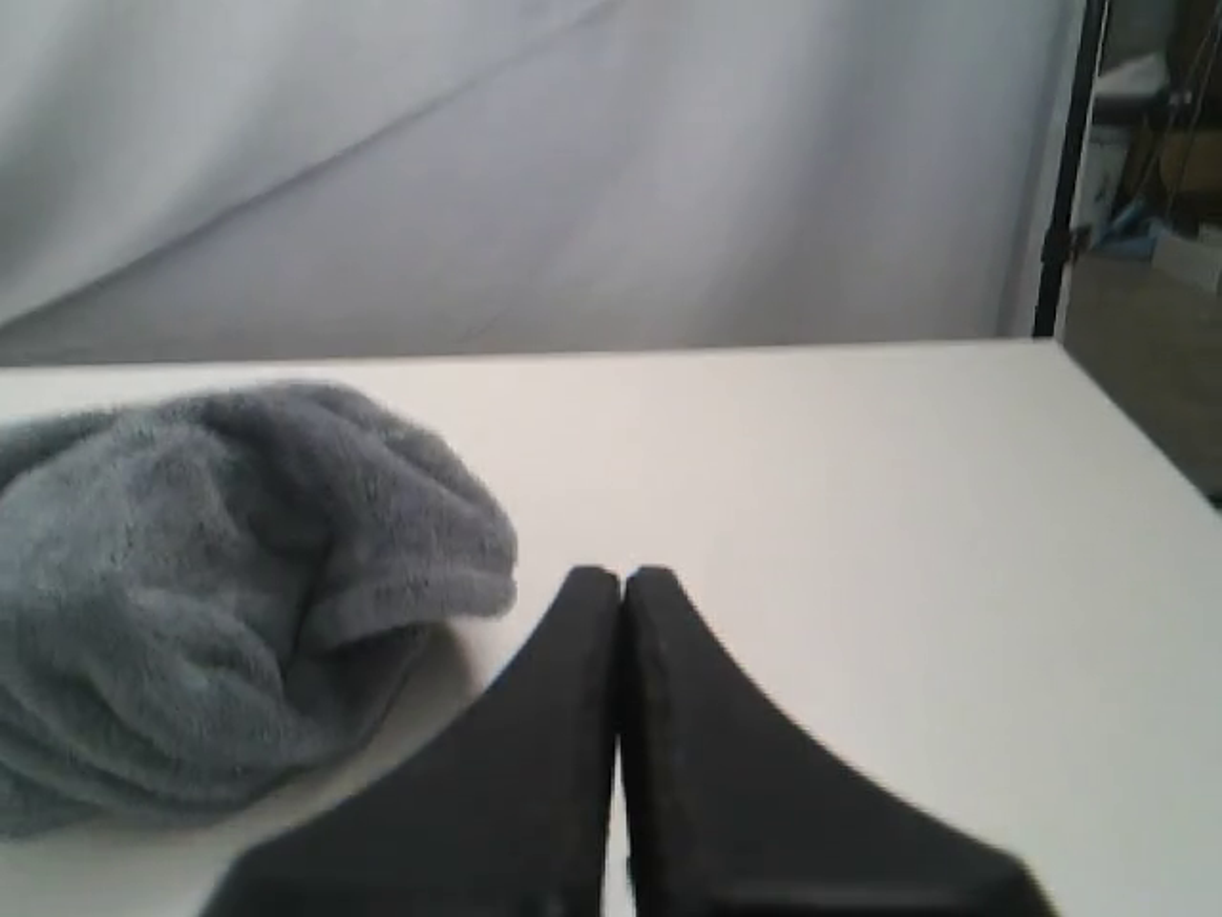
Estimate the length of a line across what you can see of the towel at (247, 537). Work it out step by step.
Actual size ≈ 14.7 cm
Edges: (238, 393), (265, 791)
Size in pixels = √((265 - 238)² + (791 - 393)²) = 399 px
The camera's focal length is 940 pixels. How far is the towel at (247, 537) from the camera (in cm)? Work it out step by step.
Depth = focal length × actual size / size in pixels = 940 × 14.7 / 399 = 34.6 cm
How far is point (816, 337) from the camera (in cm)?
124.8
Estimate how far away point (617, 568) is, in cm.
48.3
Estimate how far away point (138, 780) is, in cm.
31.9
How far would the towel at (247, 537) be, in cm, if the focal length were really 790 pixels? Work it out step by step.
Depth = focal length × actual size / size in pixels = 790 × 14.7 / 399 = 29.1 cm
